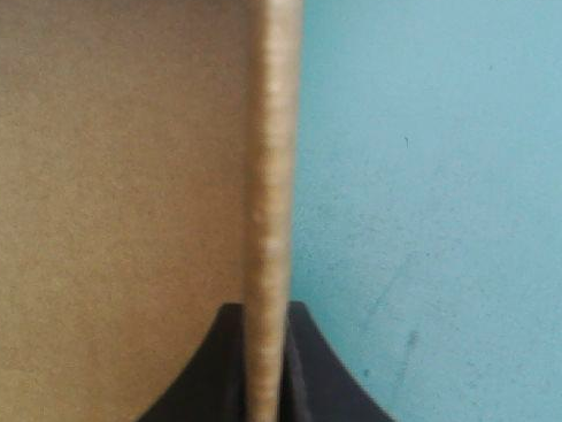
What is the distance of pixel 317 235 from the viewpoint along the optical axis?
41.6 cm

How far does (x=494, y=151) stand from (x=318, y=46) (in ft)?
0.522

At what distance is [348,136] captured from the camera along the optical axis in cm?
43.6

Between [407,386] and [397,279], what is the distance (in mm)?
70

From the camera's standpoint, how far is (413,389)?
1.247 ft

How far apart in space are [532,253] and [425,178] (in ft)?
0.284

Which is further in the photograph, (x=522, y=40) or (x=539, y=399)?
(x=522, y=40)

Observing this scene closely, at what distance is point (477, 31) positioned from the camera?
1.485 ft

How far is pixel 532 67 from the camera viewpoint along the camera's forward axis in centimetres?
43.9

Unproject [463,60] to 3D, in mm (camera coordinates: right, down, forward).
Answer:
(141, -117, 447)

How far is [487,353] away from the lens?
382 mm

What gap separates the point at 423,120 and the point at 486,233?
97 millimetres

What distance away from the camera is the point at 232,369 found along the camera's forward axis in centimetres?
9.1

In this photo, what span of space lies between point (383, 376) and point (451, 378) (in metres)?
0.043

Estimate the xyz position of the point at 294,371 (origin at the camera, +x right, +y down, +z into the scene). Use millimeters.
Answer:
(2, 25, 91)

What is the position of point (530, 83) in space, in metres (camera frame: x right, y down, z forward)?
(0.187, -0.096, 0.436)

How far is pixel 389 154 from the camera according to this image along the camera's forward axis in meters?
0.429

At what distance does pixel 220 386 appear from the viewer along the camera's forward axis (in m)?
0.085

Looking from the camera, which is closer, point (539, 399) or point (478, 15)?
point (539, 399)
